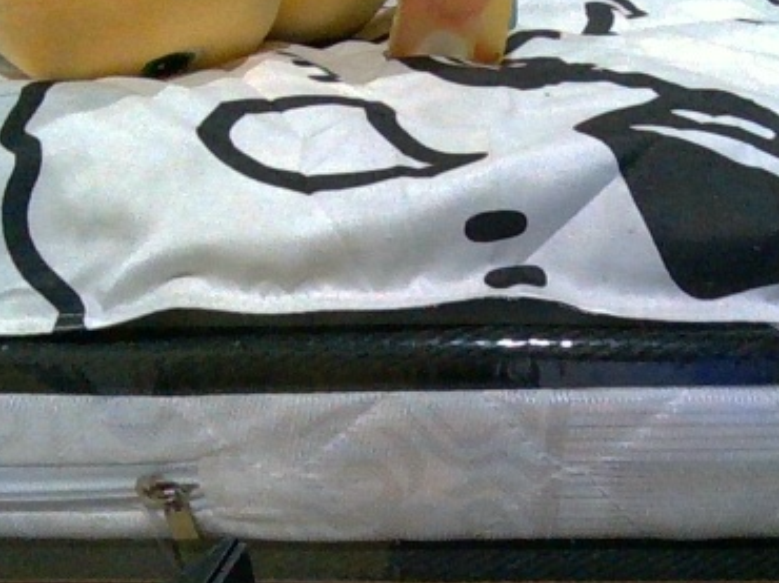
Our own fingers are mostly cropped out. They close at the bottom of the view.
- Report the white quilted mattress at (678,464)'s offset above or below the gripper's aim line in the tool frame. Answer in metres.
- down by 0.061 m
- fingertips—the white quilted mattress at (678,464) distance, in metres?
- roughly 0.135 m
